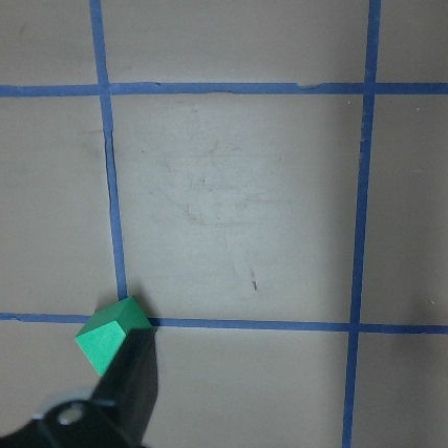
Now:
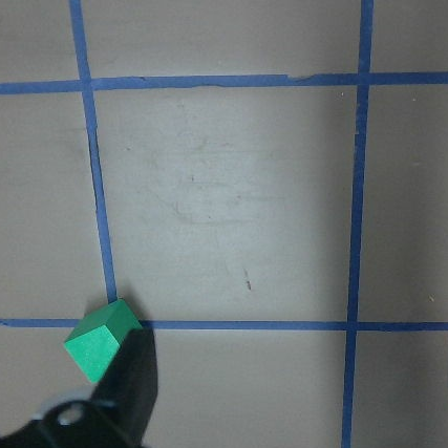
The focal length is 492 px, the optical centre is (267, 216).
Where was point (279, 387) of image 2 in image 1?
[282, 386]
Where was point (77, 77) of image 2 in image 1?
[95, 81]
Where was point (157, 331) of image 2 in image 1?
[165, 328]
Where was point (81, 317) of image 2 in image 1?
[91, 313]
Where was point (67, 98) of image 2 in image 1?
[85, 101]
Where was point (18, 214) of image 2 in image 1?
[34, 212]
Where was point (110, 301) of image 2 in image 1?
[120, 298]
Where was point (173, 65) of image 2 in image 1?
[188, 72]
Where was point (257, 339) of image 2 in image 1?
[262, 338]
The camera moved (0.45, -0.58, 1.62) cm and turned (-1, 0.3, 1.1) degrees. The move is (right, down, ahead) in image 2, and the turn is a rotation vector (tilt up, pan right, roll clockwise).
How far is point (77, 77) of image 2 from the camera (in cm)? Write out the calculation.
In image 1: (95, 81)
Lens distortion: small
Without the rotation = (95, 81) rotated by (1, -0.3, -1.1) degrees = (89, 75)
Parallax in x = 89 − 77 = 12 px
Pixels from centre = 89 − 267 = -178 px
Depth = (focal length × move right − pixels from centre × move ahead) / parallax = (492 × 0.45 − (-178) × 1.62) / 12 = (221.4 − (-288.36)) / 12 = 509.76 / 12 = 42.5 cm
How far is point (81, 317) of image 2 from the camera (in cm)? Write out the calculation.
In image 1: (91, 313)
Lens distortion: small
Without the rotation = (91, 313) rotated by (1, -0.3, -1.1) degrees = (90, 308)
Parallax in x = 90 − 81 = 9 px, too small to triangulate
Depth ≈ 49.8 cm
